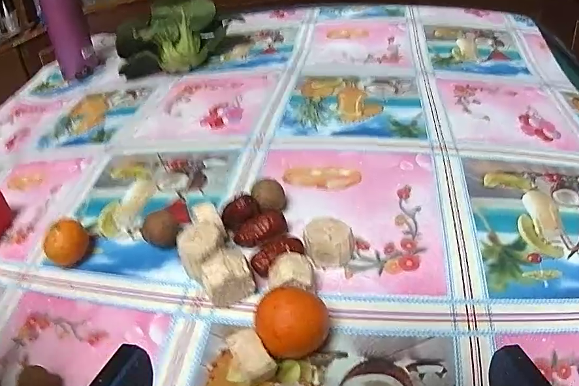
Side to side, the width of the orange at (291,321) is about 3.1 cm.
Looking through the camera, the orange at (291,321) is about 16.0 cm away.
